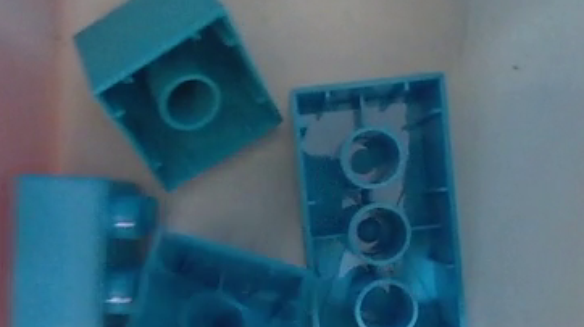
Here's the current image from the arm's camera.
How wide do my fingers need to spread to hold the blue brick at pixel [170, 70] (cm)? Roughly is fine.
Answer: 3 cm
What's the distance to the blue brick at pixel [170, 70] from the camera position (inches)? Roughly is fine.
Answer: 5 in
